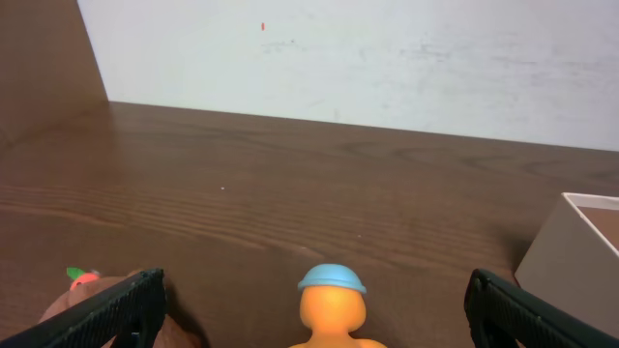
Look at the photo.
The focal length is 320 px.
[request] Work out how far the spot at column 154, row 239 is from the camera's viewpoint.
[reply] Approx. 0.33 meters
[request] The spot at column 20, row 195 vs the spot at column 89, row 152: is the first one farther from the camera? Answer yes or no.
[reply] No
[request] Find the difference in distance from the camera, the spot at column 427, row 160 versus the spot at column 425, row 290.
[reply] Approx. 0.21 meters
[request] Tell me the distance between the camera and the spot at column 215, row 98.
[reply] Approx. 0.63 meters
[request] What's the camera depth reading for the spot at column 543, row 186?
[reply] Approx. 0.45 meters
[request] Tell me the distance between the spot at column 20, row 195 and the spot at column 427, row 160.
[reply] Approx. 0.56 meters
